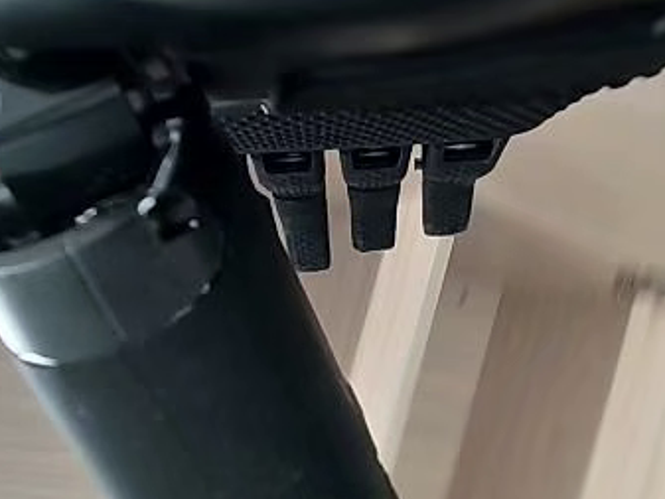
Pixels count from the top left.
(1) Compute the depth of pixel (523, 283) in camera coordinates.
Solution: Looks like 54 centimetres.
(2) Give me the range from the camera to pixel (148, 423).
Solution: It's roughly 7 centimetres from the lens.
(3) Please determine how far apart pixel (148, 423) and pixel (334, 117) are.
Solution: 4 centimetres or so.
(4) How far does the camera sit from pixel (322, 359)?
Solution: Looks like 8 centimetres.
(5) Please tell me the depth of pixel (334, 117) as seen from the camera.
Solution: I'd estimate 8 centimetres.
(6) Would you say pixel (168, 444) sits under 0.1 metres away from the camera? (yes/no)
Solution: yes
